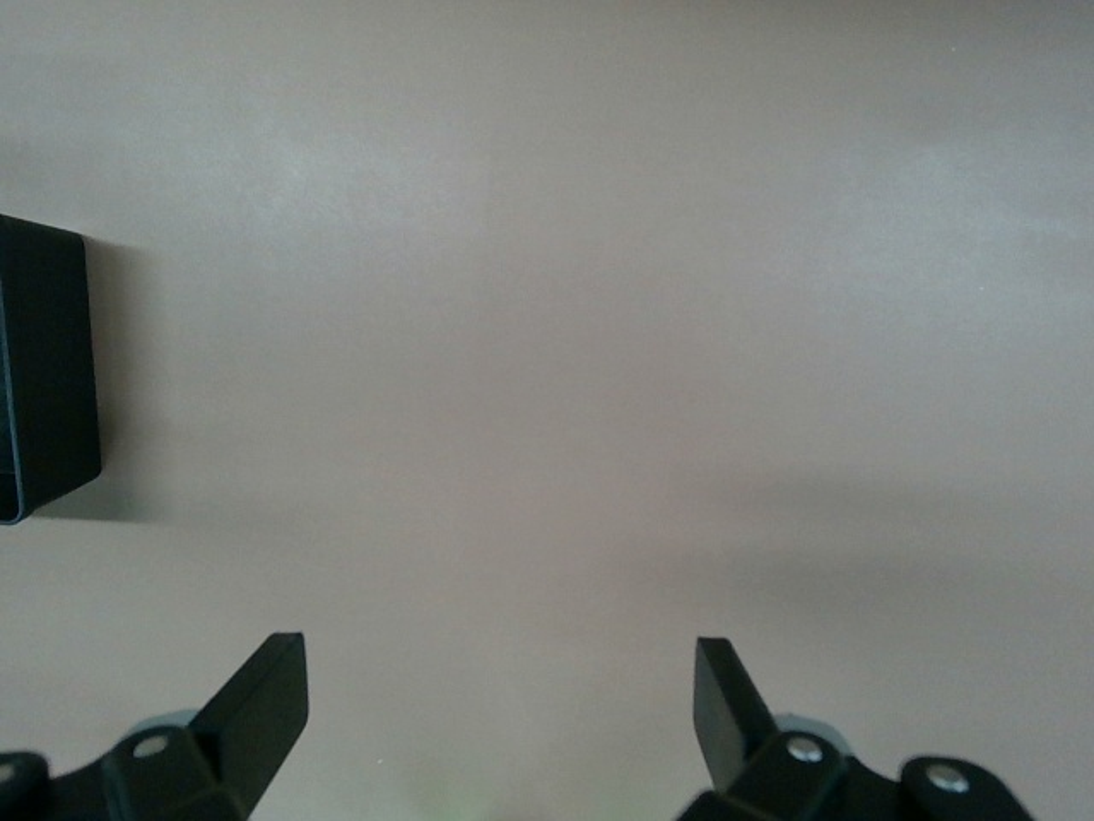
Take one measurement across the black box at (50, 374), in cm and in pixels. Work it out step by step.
True size ≈ 21.8 cm
Edges: (50, 228), (50, 500)
Apparent size = 500 - 228 = 272 px
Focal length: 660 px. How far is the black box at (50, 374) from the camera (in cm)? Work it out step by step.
Distance from the camera = focal length · true size / apparent size = 660 · 21.8 / 272 = 52.9 cm
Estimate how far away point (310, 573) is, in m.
0.62
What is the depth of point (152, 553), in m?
0.62
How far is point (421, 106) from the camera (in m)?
0.54
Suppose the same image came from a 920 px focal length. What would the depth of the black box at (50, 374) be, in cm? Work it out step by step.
Distance from the camera = focal length · true size / apparent size = 920 · 21.8 / 272 = 73.7 cm
